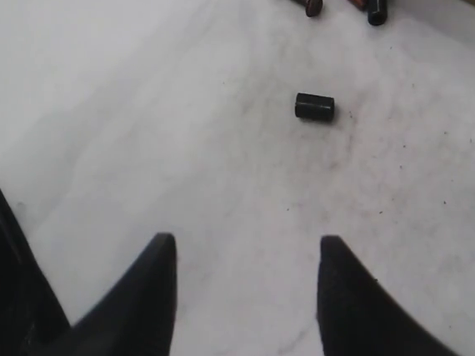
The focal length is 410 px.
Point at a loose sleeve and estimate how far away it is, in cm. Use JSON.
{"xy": [315, 107], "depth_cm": 31.4}
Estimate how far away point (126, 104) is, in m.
0.396
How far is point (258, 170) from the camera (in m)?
0.333
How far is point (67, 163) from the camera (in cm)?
40.4
